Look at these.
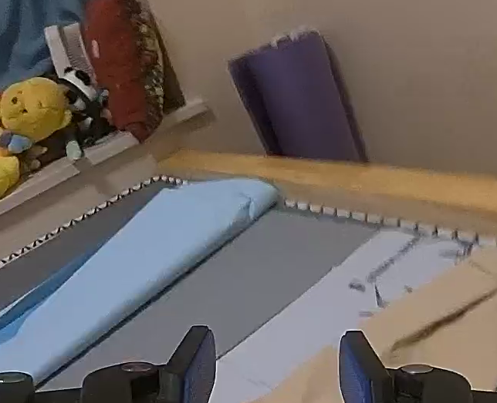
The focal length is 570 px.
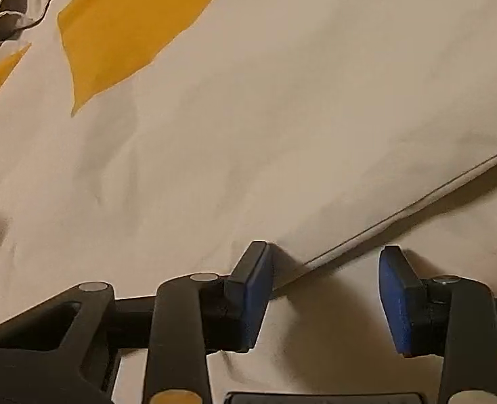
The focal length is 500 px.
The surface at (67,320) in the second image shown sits 9 cm from the camera.
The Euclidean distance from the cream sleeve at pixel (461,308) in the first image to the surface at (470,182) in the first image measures 23 cm.
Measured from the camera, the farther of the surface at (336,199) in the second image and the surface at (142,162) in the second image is the surface at (142,162) in the second image.
